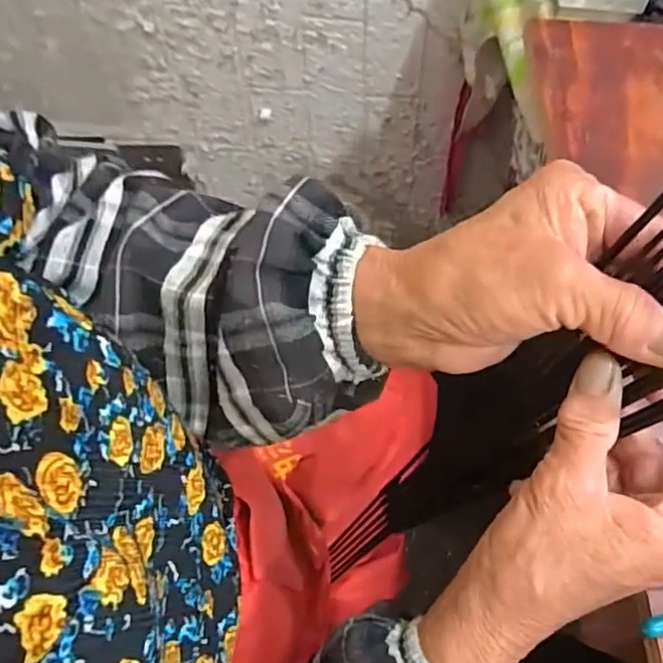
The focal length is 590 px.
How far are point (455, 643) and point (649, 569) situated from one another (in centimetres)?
8.1

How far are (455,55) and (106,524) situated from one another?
2.578ft

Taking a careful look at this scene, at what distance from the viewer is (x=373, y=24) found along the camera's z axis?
81.3cm

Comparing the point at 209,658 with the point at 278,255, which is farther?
the point at 209,658

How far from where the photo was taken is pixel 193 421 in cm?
32.6

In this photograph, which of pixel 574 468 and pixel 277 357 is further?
pixel 277 357

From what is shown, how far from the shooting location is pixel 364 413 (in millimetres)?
536

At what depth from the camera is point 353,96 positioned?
2.946 feet

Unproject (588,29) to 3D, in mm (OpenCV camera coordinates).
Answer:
(219, -246, 521)

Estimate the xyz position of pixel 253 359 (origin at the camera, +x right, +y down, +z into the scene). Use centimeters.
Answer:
(-3.1, 1.4, 25.7)

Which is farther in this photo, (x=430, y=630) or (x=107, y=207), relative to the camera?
(x=107, y=207)

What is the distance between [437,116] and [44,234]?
2.410 feet

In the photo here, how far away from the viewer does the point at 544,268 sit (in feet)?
0.673

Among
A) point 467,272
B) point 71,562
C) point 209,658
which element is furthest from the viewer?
point 209,658

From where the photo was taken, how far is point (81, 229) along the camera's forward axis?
28.5cm

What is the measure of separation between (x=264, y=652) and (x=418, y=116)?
0.781 metres

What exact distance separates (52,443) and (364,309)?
0.121m

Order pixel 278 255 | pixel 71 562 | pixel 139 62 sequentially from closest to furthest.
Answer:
1. pixel 71 562
2. pixel 278 255
3. pixel 139 62

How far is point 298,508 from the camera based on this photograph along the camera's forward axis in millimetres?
442

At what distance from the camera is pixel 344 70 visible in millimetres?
870

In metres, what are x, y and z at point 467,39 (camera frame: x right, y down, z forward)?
(0.175, -0.345, 0.785)

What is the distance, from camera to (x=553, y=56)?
51.2 cm

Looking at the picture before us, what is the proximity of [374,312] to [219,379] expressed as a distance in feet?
0.255
